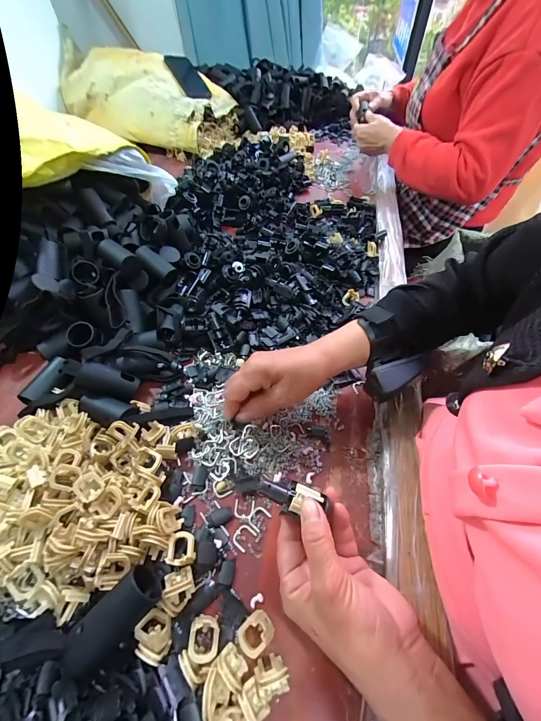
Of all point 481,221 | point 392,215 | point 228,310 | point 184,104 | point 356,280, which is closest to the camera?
point 228,310

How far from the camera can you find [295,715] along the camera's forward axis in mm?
205

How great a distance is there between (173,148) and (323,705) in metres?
1.088

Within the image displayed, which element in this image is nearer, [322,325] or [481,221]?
[322,325]

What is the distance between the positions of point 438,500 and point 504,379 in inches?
4.57

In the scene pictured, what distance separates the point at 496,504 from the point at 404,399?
0.664ft

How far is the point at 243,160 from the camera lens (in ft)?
2.207

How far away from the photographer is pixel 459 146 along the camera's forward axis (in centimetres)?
53.3

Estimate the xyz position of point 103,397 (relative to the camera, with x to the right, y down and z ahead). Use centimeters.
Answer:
(-18.7, 4.1, 33.5)

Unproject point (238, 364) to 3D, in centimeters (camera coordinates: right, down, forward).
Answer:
(-4.1, 0.5, 38.1)

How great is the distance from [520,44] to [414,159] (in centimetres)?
18.8

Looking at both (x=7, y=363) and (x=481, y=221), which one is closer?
(x=7, y=363)

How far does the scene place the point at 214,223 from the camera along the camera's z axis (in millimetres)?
585

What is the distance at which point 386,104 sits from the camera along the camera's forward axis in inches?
28.75

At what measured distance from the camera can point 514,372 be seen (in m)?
0.157

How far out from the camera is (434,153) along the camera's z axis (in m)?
0.574

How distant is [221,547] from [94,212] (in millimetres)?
545

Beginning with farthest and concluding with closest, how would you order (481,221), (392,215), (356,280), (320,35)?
(320,35), (481,221), (392,215), (356,280)

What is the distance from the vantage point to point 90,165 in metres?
0.474

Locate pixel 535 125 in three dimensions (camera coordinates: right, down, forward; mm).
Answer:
(450, -399, 508)

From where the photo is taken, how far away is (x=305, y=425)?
341mm

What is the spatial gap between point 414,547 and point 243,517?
0.150 meters
